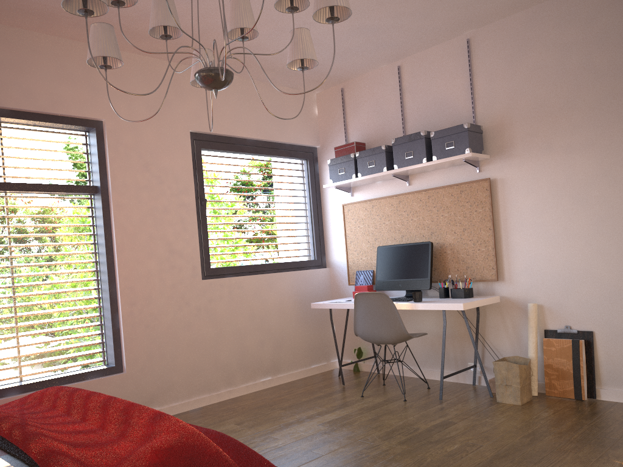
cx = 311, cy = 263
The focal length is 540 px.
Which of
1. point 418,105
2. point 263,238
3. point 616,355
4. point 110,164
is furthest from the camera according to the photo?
point 263,238

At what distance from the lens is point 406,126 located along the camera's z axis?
4905mm

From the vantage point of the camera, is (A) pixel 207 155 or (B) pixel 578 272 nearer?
(B) pixel 578 272

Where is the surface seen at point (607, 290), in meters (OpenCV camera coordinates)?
(2.07, 0.20, 3.77)

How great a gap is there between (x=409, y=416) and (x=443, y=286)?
1351 mm

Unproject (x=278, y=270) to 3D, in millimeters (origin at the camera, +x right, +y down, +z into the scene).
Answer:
(-320, 70, 5295)

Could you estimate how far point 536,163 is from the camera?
4.08 meters

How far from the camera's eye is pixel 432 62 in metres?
4.67

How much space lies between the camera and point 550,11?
393cm

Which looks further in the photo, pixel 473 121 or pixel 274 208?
pixel 274 208

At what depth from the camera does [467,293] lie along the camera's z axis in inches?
169

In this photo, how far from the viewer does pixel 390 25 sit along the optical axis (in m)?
4.15

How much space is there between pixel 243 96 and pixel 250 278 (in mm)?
1700

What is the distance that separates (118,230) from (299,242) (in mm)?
1939

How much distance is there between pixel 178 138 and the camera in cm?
453

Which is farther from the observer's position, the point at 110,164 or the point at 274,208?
the point at 274,208

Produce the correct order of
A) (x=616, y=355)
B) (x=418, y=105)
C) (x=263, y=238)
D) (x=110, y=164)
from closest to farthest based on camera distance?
(x=616, y=355)
(x=110, y=164)
(x=418, y=105)
(x=263, y=238)

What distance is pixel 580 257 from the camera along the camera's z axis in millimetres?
3886

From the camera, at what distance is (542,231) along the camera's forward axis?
407 cm

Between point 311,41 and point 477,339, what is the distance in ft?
9.27

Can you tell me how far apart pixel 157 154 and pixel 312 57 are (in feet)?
7.03

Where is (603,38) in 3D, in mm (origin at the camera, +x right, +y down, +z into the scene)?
(2002, -1543, 3690)

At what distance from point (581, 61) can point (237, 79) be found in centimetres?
286
